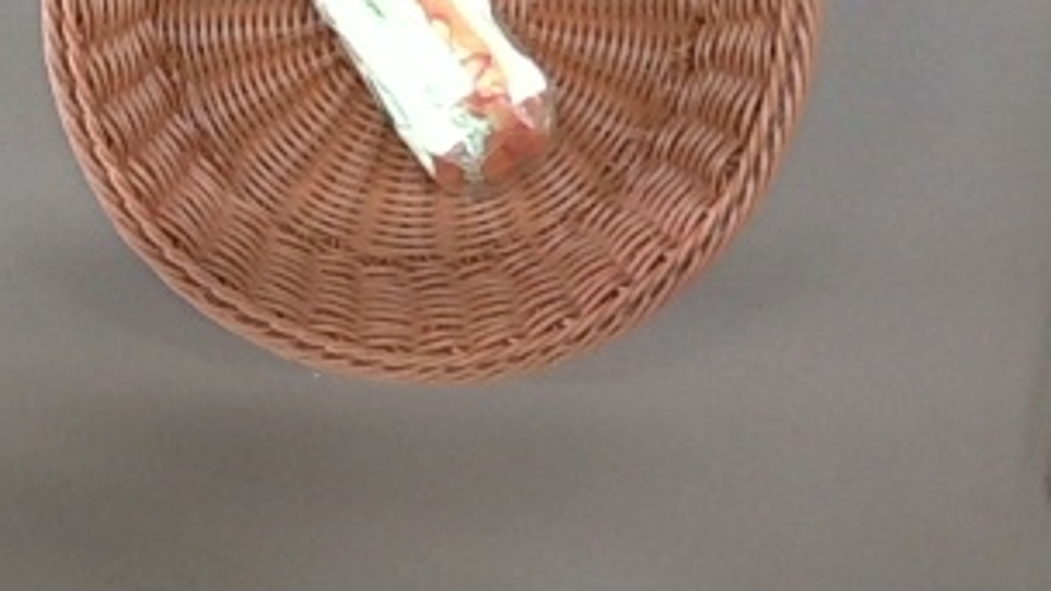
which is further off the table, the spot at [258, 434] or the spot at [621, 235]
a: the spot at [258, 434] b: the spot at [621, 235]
b: the spot at [621, 235]
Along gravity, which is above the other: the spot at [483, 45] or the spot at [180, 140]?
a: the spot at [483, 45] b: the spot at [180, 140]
a: the spot at [483, 45]
